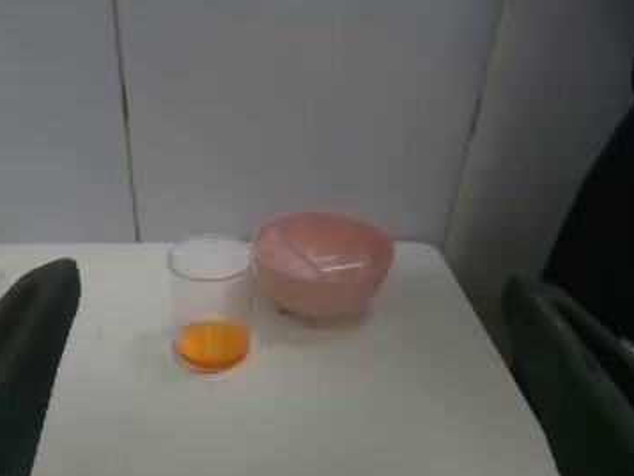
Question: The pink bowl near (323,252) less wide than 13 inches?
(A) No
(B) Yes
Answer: B

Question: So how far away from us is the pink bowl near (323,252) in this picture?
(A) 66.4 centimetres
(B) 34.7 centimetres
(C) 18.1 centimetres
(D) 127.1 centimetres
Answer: A

